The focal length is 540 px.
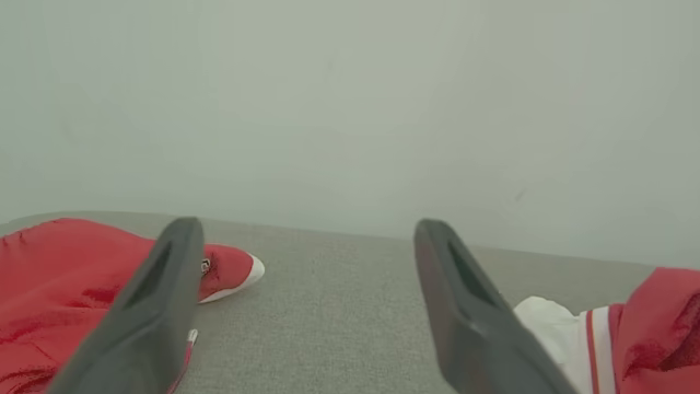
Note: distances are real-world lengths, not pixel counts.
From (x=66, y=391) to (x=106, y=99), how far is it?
63.7cm

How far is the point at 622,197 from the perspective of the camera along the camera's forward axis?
28.26 inches

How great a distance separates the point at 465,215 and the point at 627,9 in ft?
0.977

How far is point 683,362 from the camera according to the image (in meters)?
0.304

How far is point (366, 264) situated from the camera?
45.9 centimetres

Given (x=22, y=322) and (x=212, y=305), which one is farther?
(x=212, y=305)

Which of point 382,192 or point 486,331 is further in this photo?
point 382,192

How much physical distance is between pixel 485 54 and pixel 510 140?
112 mm

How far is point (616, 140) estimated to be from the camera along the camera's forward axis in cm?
68.8

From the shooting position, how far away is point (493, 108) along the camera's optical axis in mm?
661

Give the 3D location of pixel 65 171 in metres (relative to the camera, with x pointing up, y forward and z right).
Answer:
(0.033, 0.660, -0.371)

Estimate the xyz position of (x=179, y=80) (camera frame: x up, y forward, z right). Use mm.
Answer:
(141, 624, -205)

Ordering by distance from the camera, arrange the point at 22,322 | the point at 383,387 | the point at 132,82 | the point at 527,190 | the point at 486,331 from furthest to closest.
the point at 527,190, the point at 132,82, the point at 383,387, the point at 22,322, the point at 486,331

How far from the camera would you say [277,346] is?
342 millimetres

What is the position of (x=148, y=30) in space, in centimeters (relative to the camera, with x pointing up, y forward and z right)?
(19.6, 60.1, -23.6)

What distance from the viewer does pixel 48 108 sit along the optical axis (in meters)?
0.628

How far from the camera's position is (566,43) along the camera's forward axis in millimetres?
638

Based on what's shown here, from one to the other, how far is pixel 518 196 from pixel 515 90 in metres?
0.138

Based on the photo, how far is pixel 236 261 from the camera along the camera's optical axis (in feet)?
1.167

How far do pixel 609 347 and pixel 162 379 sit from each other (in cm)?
33.0

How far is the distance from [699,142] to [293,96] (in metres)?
0.499

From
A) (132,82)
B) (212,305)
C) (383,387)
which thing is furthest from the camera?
(132,82)
